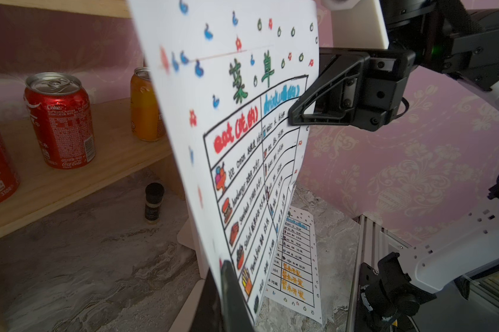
- Viewed in portrait after an anticlockwise quarter-turn, does the orange can at <147, 124> lie toward the top or bottom?
- Bottom
- After a quarter turn clockwise of the image, which of the small dark bottle at <155, 189> or the orange can at <147, 124> lies closer to the right edge?
- The orange can
- If the image were rotated 180 degrees, which side of the red can at <56, 98> would the small dark bottle at <155, 189> be on, right or left?
- Left
- If the robot collected items in top-down order as shown in the photo, which of the small dark bottle at <155, 189> or the red can at <56, 98> would be collected later?
- The small dark bottle
- Using pixel coordinates with the origin at the top-left corner, does the red can at <56, 98> have a larger x value than the small dark bottle at <155, 189>?
- No
- If depth keying removed only the more distant of the orange can at <147, 124> and the red can at <56, 98>, would the red can at <56, 98> disappear from the picture?
- No
